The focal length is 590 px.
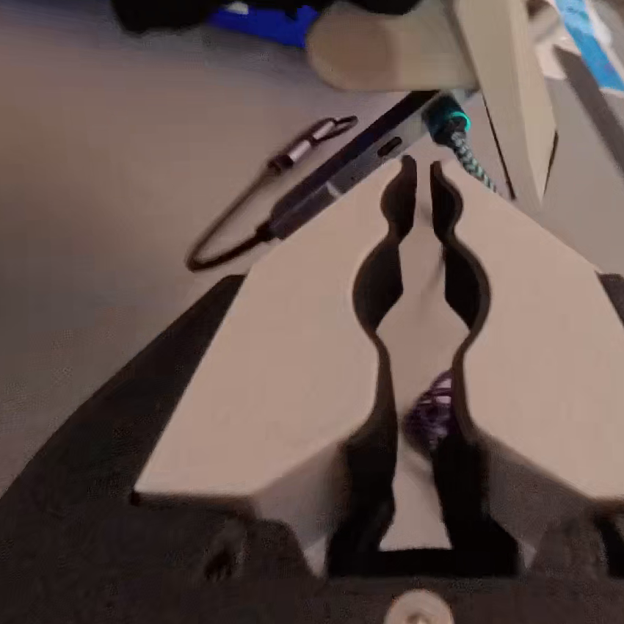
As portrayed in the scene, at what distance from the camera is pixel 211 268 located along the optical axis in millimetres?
262

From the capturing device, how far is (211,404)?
0.261ft

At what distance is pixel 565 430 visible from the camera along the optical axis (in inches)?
2.71

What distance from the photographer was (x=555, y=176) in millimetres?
399

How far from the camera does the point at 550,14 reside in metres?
0.52

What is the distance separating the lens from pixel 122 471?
74mm

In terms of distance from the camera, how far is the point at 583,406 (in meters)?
0.07

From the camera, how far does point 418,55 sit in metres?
0.14

